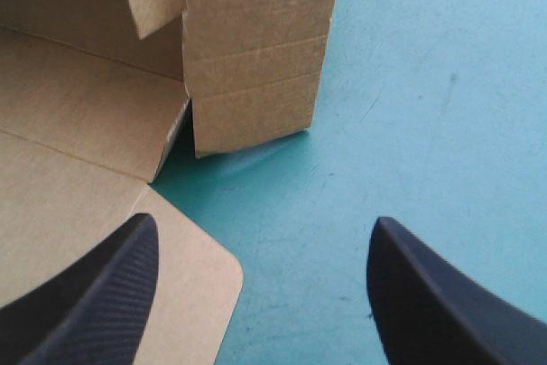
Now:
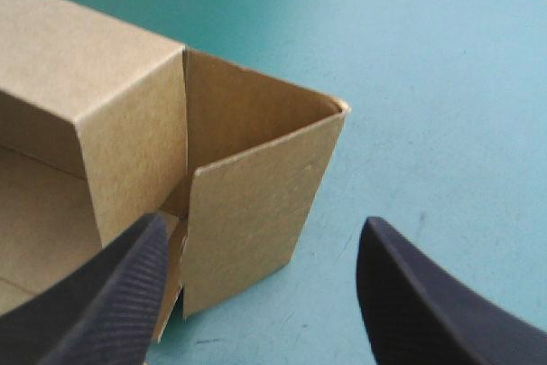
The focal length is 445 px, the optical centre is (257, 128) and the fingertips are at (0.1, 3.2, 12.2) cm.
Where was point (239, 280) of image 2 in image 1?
[252, 122]
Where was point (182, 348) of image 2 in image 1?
[207, 191]
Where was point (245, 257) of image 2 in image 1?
[255, 86]
